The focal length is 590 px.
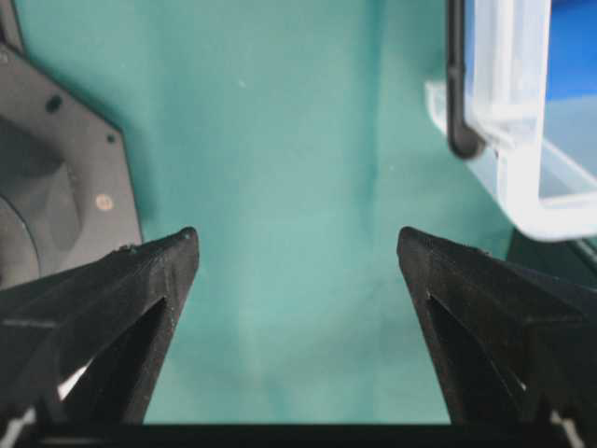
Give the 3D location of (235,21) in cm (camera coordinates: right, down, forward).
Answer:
(-3.4, -12.7, 37.8)

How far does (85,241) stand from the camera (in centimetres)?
42.4

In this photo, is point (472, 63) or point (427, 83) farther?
point (427, 83)

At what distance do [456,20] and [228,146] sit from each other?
0.177 meters

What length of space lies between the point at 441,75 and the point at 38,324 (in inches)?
14.02

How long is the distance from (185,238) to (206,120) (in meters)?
0.262

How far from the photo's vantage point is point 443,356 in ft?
0.433

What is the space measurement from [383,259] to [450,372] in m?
0.332

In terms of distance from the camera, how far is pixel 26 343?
0.296ft

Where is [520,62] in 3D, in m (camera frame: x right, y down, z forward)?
(0.093, -0.064, 0.239)

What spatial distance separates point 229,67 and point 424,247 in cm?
28.1

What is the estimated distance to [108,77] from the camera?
0.389 meters

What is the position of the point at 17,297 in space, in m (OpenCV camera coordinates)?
(-0.049, 0.014, 0.106)

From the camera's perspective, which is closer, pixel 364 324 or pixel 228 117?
pixel 228 117

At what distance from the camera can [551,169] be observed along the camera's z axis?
1.010ft

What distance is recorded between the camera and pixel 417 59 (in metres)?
0.395

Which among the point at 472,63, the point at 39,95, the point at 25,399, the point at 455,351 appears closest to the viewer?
the point at 25,399

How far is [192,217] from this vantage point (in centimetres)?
43.5

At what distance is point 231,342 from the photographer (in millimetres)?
485

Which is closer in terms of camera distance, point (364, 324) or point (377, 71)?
point (377, 71)

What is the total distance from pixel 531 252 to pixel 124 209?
309 mm

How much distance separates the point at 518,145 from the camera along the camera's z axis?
0.255m

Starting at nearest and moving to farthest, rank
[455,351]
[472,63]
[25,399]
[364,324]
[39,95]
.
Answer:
[25,399]
[455,351]
[472,63]
[39,95]
[364,324]
